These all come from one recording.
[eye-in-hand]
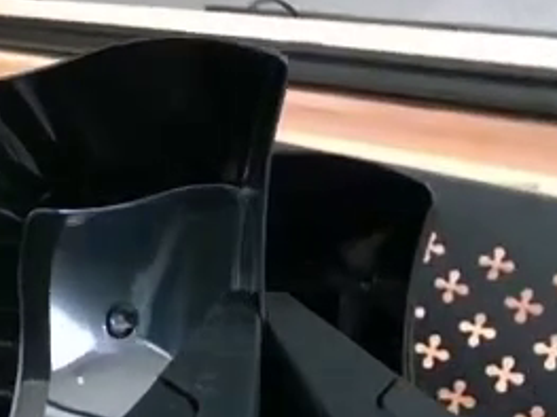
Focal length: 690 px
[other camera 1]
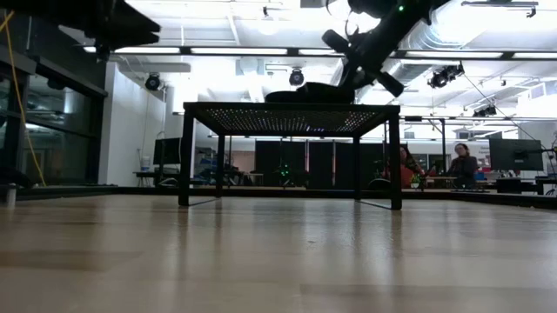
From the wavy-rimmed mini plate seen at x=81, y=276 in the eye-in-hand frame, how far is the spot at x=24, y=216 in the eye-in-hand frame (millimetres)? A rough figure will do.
22mm
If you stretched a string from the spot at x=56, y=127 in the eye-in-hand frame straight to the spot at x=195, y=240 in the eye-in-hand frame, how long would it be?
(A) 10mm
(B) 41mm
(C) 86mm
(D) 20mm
B
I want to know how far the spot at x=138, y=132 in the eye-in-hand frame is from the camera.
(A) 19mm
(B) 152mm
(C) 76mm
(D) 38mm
B
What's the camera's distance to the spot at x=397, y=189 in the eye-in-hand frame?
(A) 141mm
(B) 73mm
A
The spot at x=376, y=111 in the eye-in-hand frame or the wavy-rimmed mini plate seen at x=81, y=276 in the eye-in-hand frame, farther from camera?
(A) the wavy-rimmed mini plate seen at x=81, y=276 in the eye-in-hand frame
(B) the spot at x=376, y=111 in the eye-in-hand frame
B
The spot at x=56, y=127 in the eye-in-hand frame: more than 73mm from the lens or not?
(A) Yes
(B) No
A
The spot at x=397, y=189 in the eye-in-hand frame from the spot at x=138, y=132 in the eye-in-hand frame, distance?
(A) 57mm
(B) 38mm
A
